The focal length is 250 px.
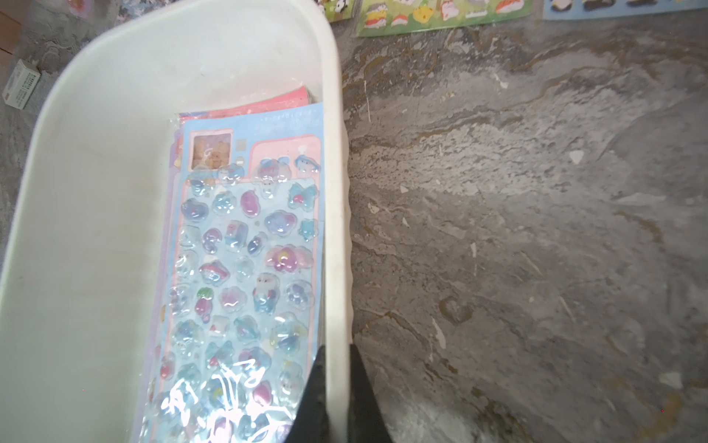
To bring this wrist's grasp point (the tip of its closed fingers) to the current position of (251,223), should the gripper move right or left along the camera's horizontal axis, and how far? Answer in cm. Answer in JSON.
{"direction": "left", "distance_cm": 4.9}

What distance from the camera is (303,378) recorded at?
0.409 feet

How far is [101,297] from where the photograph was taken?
139mm

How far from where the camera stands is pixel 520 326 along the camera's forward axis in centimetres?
11.2

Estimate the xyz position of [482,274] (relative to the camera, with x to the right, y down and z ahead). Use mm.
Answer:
(70, 26, 120)

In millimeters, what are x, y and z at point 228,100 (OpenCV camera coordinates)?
(-69, -68, 154)

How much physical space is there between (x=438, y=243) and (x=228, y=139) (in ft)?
0.431

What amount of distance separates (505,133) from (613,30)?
0.061 m

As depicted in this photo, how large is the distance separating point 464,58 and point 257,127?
123mm

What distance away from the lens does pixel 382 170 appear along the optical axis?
14.6cm

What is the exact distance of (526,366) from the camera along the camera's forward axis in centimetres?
10.9

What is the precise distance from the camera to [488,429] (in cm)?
11.0

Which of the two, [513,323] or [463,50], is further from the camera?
[463,50]

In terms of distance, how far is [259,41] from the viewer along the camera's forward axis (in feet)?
0.424

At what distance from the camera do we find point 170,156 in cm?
16.3

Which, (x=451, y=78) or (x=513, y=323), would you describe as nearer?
(x=513, y=323)

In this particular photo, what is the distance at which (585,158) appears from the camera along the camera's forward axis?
113 mm

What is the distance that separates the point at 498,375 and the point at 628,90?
0.133m

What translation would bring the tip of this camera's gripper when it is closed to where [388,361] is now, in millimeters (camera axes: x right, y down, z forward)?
(25, 19, 34)

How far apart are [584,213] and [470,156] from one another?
0.174 ft

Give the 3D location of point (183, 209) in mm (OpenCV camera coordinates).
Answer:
(-94, -5, 150)

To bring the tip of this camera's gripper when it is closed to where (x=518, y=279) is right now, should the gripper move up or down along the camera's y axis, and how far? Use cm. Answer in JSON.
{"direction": "up", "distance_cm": 2.4}

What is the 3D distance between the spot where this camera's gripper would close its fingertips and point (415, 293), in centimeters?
5.4
